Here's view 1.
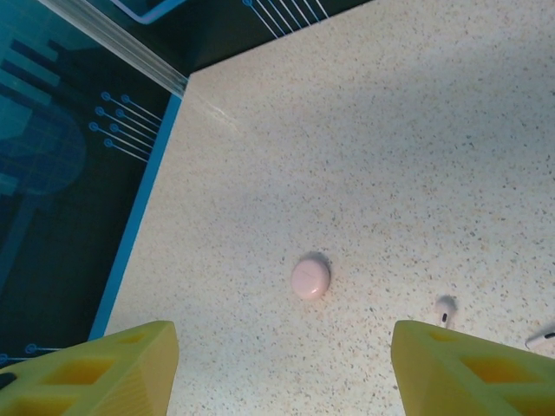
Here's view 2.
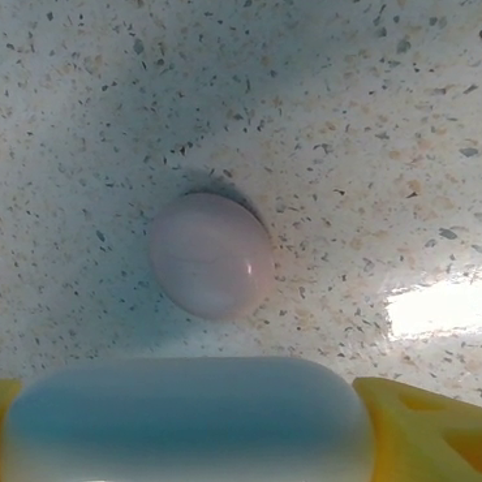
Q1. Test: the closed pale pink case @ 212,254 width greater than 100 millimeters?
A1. No.

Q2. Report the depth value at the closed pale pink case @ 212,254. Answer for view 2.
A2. The distance from the camera to the closed pale pink case @ 212,254 is 175 millimeters.

